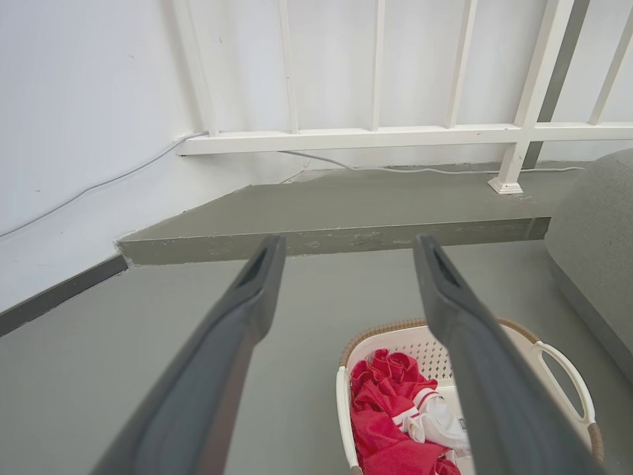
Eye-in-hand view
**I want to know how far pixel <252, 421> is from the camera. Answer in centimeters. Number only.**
50.3

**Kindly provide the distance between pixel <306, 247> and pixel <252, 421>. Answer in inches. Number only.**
15.4

